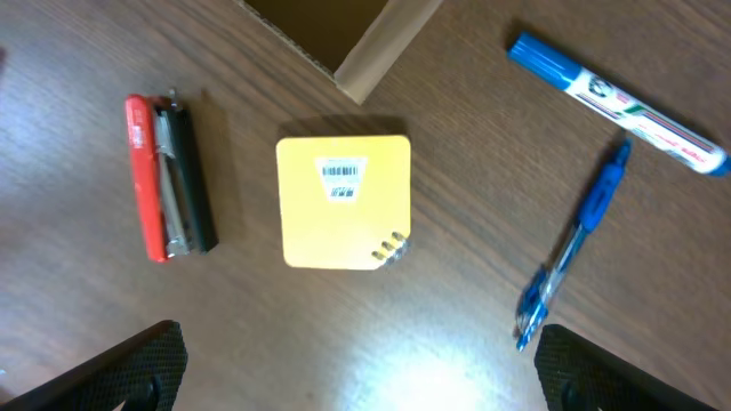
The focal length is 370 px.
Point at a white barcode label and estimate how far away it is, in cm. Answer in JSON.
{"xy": [340, 171], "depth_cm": 21.8}
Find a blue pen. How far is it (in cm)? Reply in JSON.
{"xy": [539, 292], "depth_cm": 23.5}
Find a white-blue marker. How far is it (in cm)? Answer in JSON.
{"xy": [554, 67], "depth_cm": 20.0}
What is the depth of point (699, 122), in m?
0.212
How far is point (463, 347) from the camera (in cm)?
25.2
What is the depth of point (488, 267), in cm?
23.9
